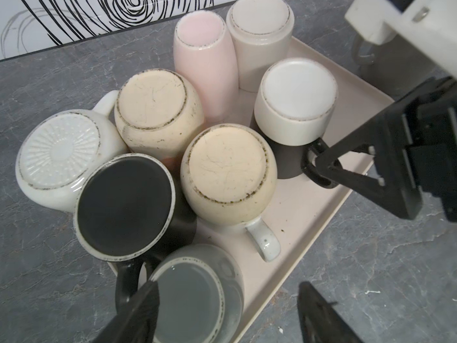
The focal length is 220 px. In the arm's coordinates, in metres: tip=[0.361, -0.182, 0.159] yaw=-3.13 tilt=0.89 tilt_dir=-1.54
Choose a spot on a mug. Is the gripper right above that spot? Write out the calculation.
Mug: pixel (228, 167)
Spot straight below the gripper: (227, 285)
Error right in the image: about 0.002 m
Error up in the image: about 0.081 m
Image right, in the arm's axes = (cos(yaw), sin(yaw)) = (cos(-3.13), sin(-3.13)) = (-1.000, -0.012)
Image up, in the arm's axes = (-sin(yaw), cos(yaw)) = (0.012, -1.000)
Move = error right * image right + error up * image up = 0.002 * (-1.000, -0.012) + 0.081 * (0.012, -1.000) = (-0.001, -0.081) m
Target = tip + move = (0.361, -0.182) + (-0.001, -0.081) = (0.360, -0.263) m
Length of the move = sqrt((-0.001)^2 + (-0.081)^2) = 0.081 m
Lined up (within 0.02 m)? 0.081 >= 0.02, so no
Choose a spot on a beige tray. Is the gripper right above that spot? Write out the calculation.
Beige tray: pixel (304, 205)
Spot straight below the gripper: (227, 285)
Error right in the image: about 0.090 m
Error up in the image: about 0.073 m
Image right, in the arm's axes = (cos(yaw), sin(yaw)) = (cos(-3.13), sin(-3.13)) = (-1.000, -0.012)
Image up, in the arm's axes = (-sin(yaw), cos(yaw)) = (0.012, -1.000)
Move = error right * image right + error up * image up = 0.090 * (-1.000, -0.012) + 0.073 * (0.012, -1.000) = (-0.089, -0.074) m
Target = tip + move = (0.361, -0.182) + (-0.089, -0.074) = (0.272, -0.256) m
Length of the move = sqrt((-0.089)^2 + (-0.074)^2) = 0.116 m
Lined up (within 0.02 m)? 0.116 >= 0.02, so no
